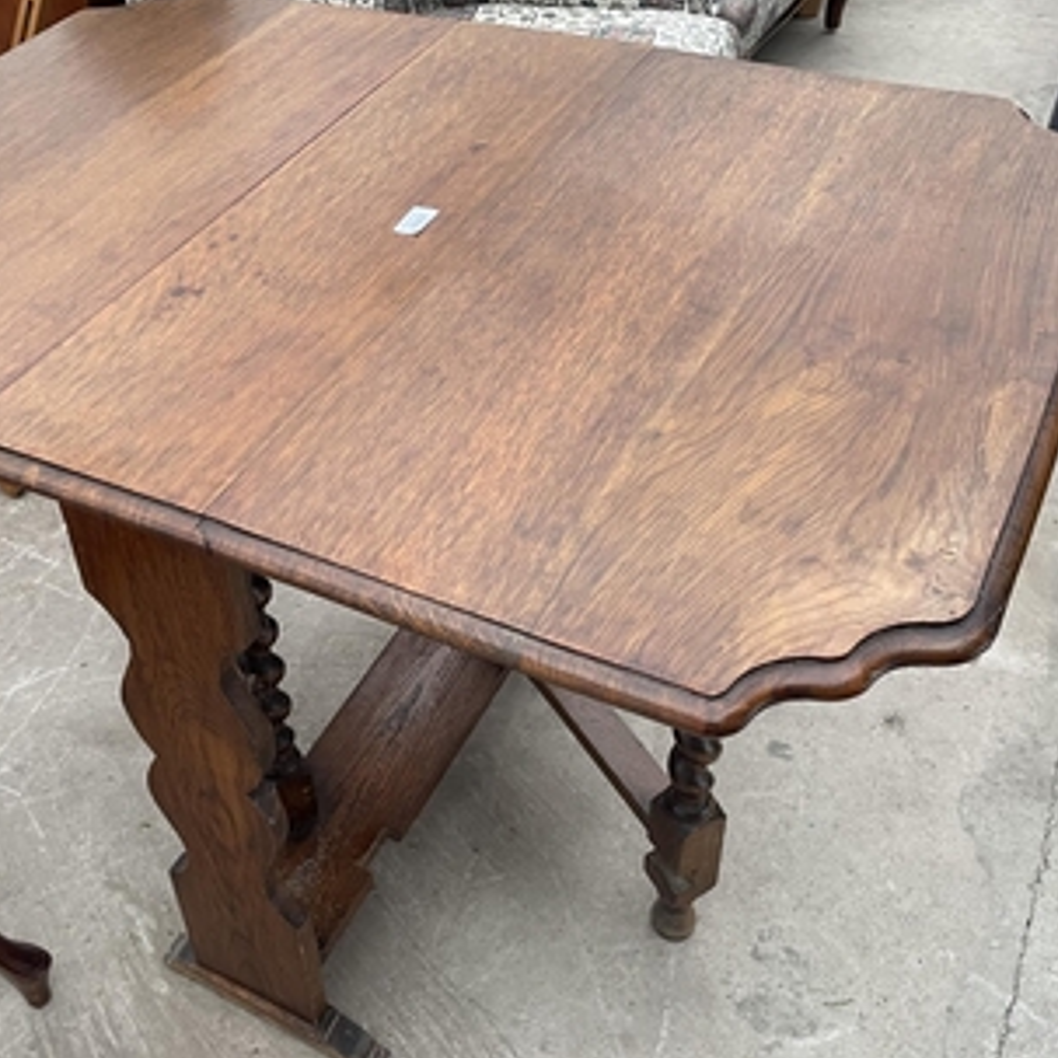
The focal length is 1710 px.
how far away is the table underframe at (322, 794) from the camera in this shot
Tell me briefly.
Approximately 5ft.
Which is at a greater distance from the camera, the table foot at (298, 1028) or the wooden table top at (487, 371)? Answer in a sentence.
I think the table foot.
